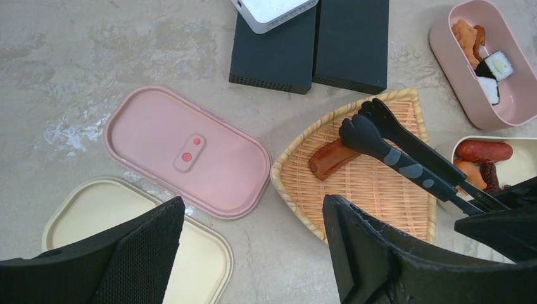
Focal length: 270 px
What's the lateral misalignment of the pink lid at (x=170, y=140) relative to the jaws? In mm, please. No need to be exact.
left by 107
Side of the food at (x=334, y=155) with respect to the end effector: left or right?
right
